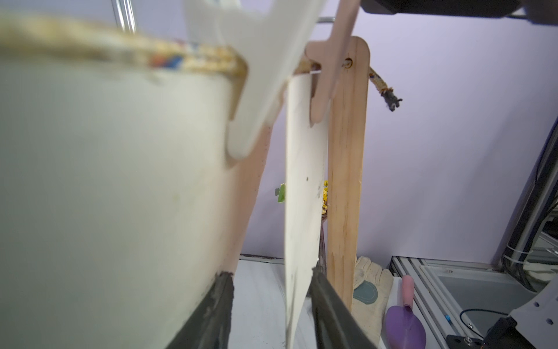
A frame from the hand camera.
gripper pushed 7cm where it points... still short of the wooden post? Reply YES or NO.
YES

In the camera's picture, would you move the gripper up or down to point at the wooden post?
up

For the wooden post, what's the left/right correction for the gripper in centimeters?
5.6 to the right

